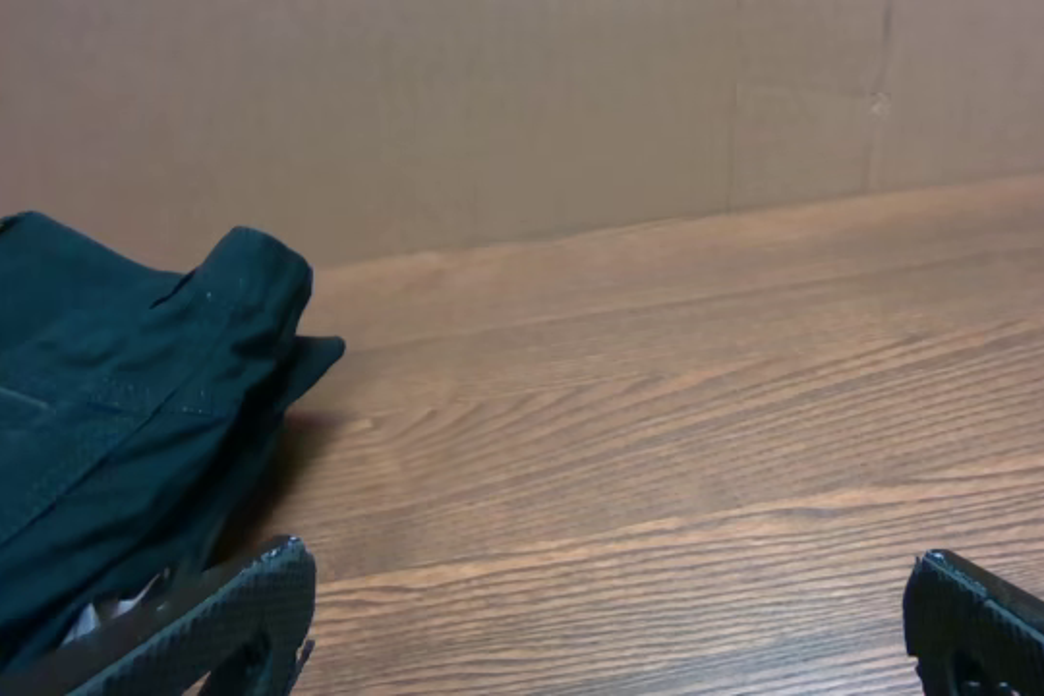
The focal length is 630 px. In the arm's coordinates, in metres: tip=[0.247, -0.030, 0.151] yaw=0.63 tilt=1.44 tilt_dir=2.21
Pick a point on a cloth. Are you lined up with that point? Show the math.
Cloth: at (155, 364)
Where the gripper would land if lowered straight down: below the picture
Offset right in the picture ≈ -0.194 m
Offset up in the picture ≈ 0.151 m
Picture right, in the arm's axes = (cos(yaw), sin(yaw)) = (cos(0.63), sin(0.63)) = (0.808, 0.589)
Picture up, in the arm's axes = (-sin(yaw), cos(yaw)) = (-0.589, 0.808)
Move = offset right × picture right + offset up × picture up = -0.194 × (0.808, 0.589) + 0.151 × (-0.589, 0.808) = (-0.246, 0.008) m
Goal = tip + move = (0.247, -0.030) + (-0.246, 0.008) = (0.001, -0.022) m
Distance to move = √((-0.246)² + 0.008²) = 0.246 m
Lined up (within 0.02 m)? 0.246 ≥ 0.02, so no
